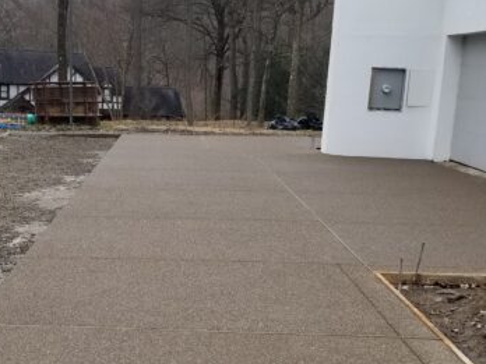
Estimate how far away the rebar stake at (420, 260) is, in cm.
678.1
